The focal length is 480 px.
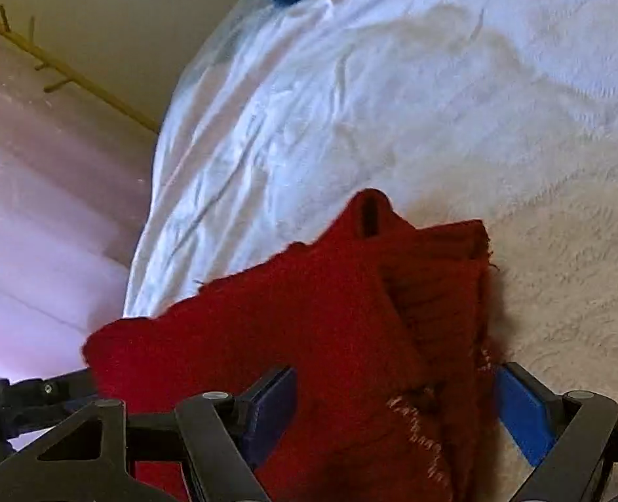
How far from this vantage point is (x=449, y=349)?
17.0cm

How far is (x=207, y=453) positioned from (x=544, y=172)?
214 mm

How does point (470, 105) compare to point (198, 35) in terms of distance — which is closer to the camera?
point (470, 105)

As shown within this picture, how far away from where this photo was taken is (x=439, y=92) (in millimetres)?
319

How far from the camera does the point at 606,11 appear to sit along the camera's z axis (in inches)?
9.32

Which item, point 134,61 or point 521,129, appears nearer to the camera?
point 521,129

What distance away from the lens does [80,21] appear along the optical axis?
1.44m

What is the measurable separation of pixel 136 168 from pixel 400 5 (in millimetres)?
1282

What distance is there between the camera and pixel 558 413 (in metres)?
0.09

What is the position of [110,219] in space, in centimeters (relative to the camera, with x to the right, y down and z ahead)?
(-57.8, -8.9, 135.0)

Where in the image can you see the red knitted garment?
(339, 325)

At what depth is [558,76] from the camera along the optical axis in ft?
0.81

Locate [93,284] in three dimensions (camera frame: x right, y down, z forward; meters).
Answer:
(-0.556, 0.084, 1.182)

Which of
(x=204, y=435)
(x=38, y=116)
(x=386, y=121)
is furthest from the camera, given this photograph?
(x=38, y=116)

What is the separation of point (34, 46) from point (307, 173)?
158.9cm

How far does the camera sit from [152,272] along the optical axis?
19.52 inches

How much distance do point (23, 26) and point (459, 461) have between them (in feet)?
6.06

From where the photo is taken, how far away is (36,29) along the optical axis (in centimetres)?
141.6
